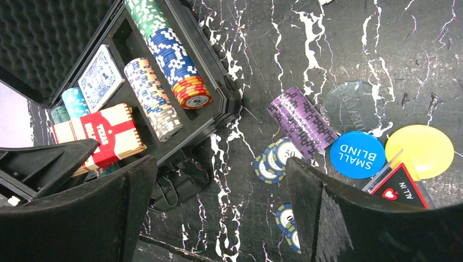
the blue-backed card deck near (101, 78) lateral position vs fingertips ... 7.1 in to the left
tool tip to the blue-backed card deck near (101, 78) along axis ... 7.9 in
